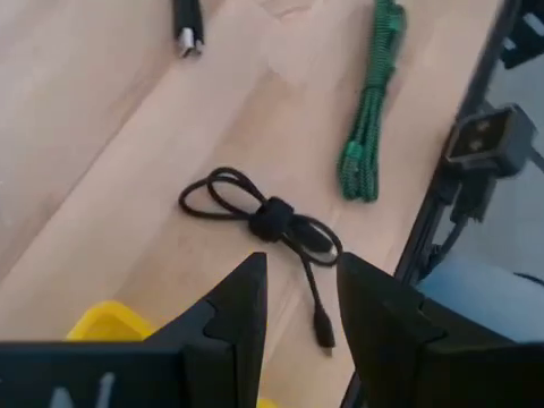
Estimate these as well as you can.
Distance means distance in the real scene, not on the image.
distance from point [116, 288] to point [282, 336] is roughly 10.1 cm
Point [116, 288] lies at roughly 18.9 cm from the camera.
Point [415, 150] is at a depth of 28.8 cm.
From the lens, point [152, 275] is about 19.7 cm away.
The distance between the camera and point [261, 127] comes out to 23.6 cm.
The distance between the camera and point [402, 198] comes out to 27.5 cm.
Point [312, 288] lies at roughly 22.7 cm from the camera.
